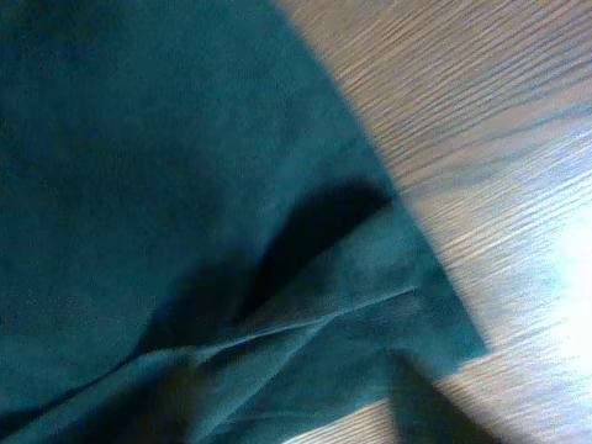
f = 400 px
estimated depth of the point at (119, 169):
21 cm
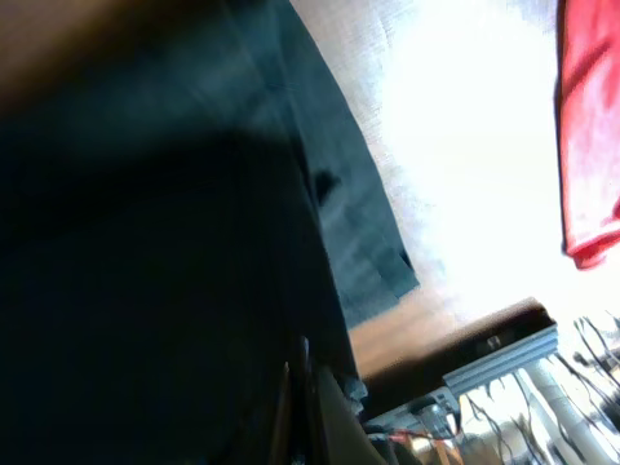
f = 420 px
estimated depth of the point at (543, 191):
25 cm
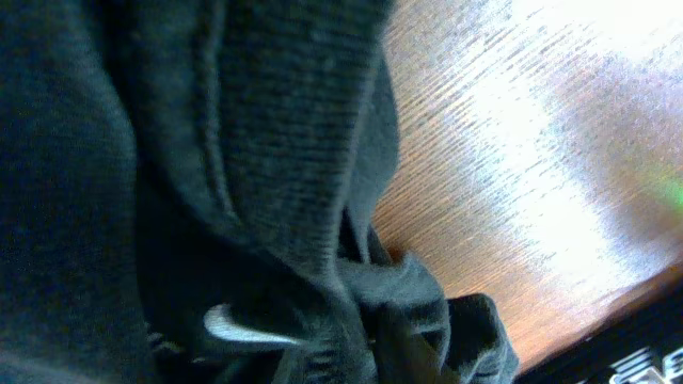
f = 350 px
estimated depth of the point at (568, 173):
13 cm
